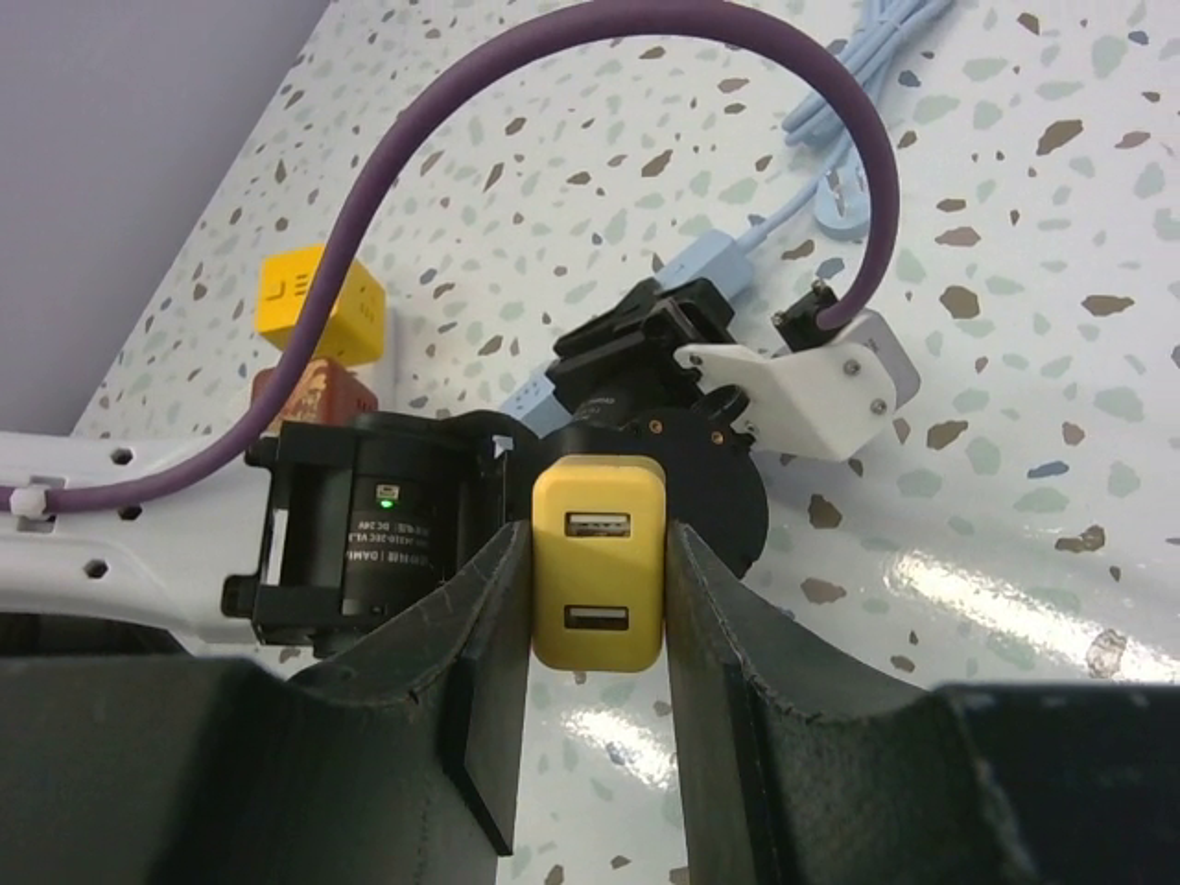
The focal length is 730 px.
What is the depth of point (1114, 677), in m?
0.288
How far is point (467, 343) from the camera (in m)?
0.502
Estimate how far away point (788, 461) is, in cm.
37.7
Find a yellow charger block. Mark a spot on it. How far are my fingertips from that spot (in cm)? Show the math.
Where the fingertips would meet: pixel (597, 541), depth ≈ 14.9 cm
Yellow charger block: pixel (600, 517), depth ≈ 13.2 cm
Forward = object depth − fingertip depth = 13.2 − 14.9 = -1.7 cm
Right of the fingertips ≈ 0.1 cm
Down from the fingertips ≈ -0.6 cm
Straight-line distance = √(forward² + right² + down²) = √((-1.7)² + 0.1² + (-0.6)²) = 1.8 cm
